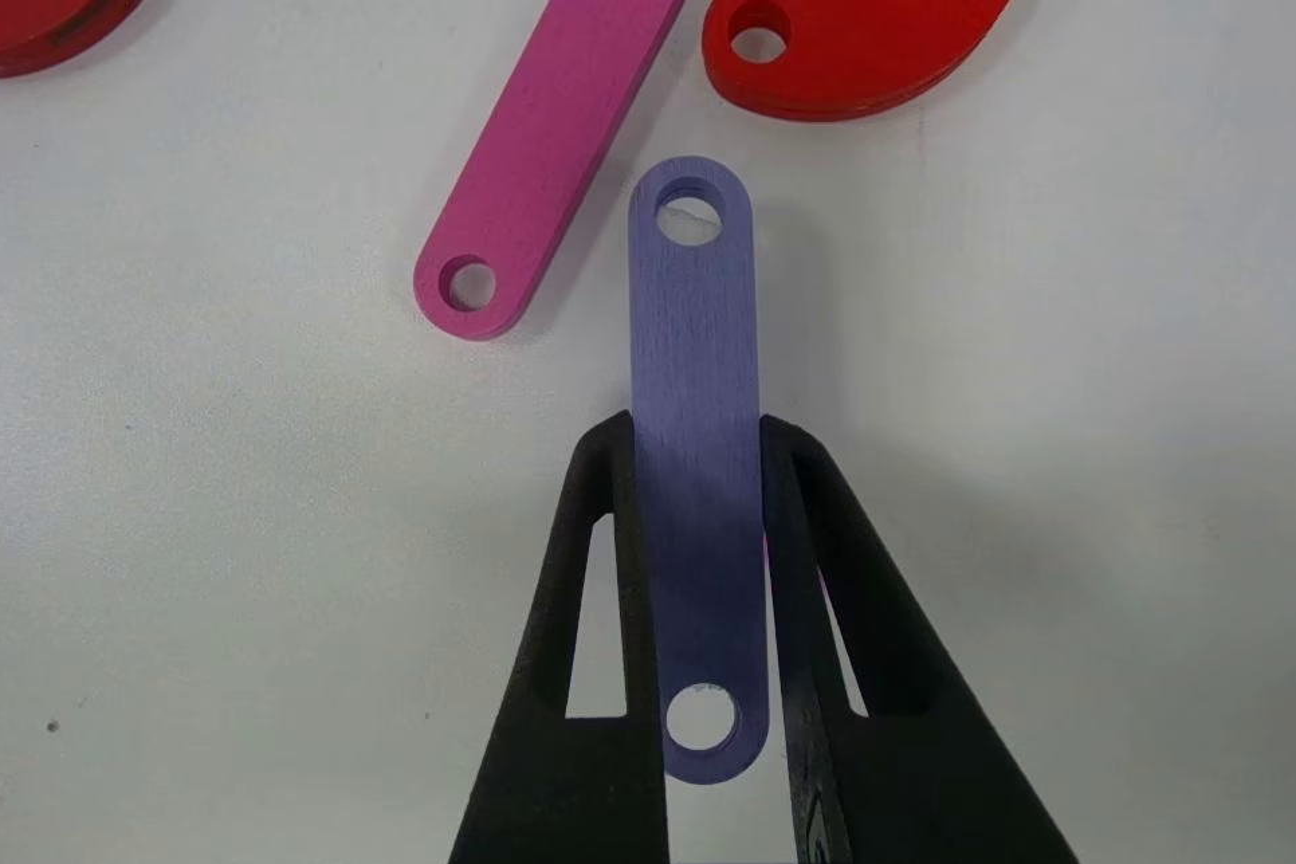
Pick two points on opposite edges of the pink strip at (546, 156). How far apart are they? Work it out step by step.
Actual size ≈ 1.9 cm
Edges: (486, 126), (592, 180)
Size in the image = sqrt((592 - 486)^2 + (180 - 126)^2) = 119 px
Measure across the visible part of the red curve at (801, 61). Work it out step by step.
Actual size ≈ 4.3 cm
Edges: (703, 61), (962, 61)
Size in the image = 962 - 703 = 259 px
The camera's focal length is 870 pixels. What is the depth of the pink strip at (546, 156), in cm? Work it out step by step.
Depth = focal length * actual size / size in the image = 870 * 1.9 / 119 = 13.9 cm
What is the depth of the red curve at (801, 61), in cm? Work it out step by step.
Depth = focal length * actual size / size in the image = 870 * 4.3 / 259 = 14.4 cm
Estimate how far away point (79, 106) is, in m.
0.145
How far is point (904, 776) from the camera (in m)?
0.073
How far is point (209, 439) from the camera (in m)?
0.146
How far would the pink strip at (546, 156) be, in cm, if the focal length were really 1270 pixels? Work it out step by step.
Depth = focal length * actual size / size in the image = 1270 * 1.9 / 119 = 20.3 cm
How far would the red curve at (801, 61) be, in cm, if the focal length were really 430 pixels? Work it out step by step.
Depth = focal length * actual size / size in the image = 430 * 4.3 / 259 = 7.1 cm
